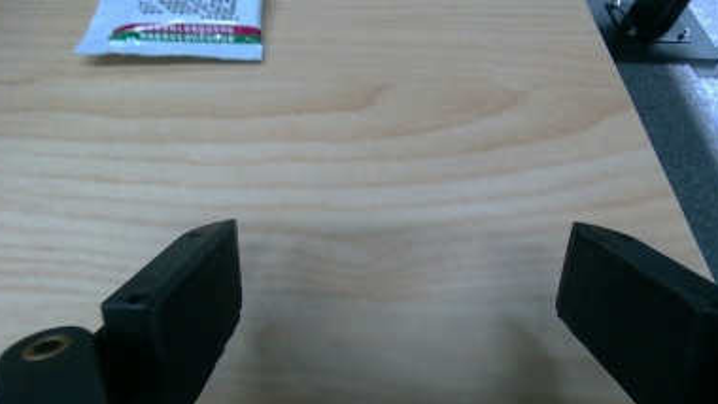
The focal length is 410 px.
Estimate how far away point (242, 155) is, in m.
0.139
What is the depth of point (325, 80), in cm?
15.8
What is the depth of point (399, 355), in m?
0.107
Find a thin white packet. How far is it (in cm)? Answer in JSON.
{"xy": [210, 29], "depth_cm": 16.3}
